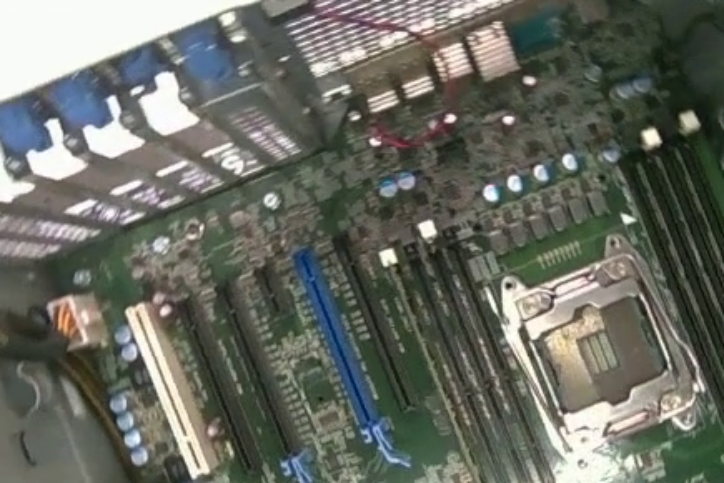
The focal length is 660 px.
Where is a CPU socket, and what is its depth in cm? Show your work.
Pixel: (604, 355)
Edge pixels: (566, 277), (640, 430)
Size in pixels = √((640 − 566)² + (430 − 277)²) = 170 px
Real size ≈ 8.3 cm
Distance from the camera = focal length × real size ÷ size in pixels = 660 × 8.3 ÷ 170 = 32.2 cm
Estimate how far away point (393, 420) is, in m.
0.322
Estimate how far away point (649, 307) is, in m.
0.321
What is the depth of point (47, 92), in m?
0.203
